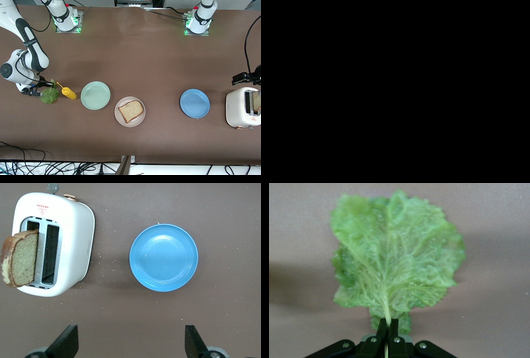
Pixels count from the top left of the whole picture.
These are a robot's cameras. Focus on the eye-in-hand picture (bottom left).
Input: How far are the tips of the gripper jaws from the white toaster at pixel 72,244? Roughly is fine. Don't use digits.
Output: two hundred seventy-nine millimetres
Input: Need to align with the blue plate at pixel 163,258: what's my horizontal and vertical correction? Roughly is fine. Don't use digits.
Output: right: sixty-nine millimetres, then up: thirty-four millimetres
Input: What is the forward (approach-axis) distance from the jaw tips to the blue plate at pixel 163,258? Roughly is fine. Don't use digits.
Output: three hundred eighty millimetres
